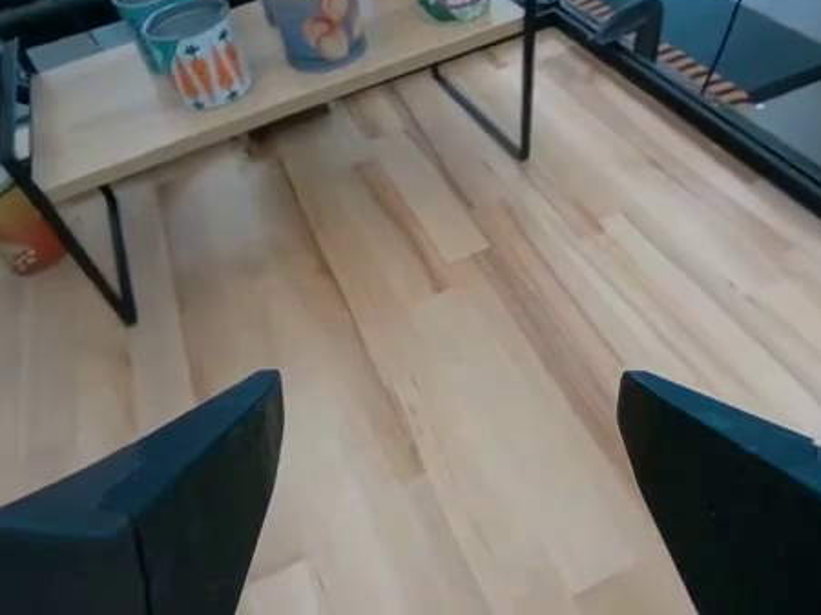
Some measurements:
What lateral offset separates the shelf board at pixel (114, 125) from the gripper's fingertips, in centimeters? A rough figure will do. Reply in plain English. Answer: To be in line with the shelf board at pixel (114, 125), the fingertips should slide 24 cm left.
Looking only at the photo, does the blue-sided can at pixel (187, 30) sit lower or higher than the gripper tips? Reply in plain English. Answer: In the photo, the blue-sided can at pixel (187, 30) appears higher than the gripper tips.
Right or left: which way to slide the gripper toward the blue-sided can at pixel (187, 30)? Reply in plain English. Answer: The lateral correction needed for the blue-sided can at pixel (187, 30) is to the left.
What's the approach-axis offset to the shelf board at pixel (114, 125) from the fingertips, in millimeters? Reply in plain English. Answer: Along the tool axis, the shelf board at pixel (114, 125) sits beyond the tool tip by 374 mm.
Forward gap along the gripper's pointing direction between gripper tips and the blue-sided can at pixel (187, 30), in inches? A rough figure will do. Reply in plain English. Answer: Moving straight along its axis, the tool tip reaches the level of the blue-sided can at pixel (187, 30) after 15 in.
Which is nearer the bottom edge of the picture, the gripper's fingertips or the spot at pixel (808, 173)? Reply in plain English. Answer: The gripper's fingertips are closer to the bottom edge than the spot at pixel (808, 173).
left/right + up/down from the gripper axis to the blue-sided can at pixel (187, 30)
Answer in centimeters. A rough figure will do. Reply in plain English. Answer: Aligning the claw with the blue-sided can at pixel (187, 30) in the gripper's frame takes 17 cm left and 8 cm up.
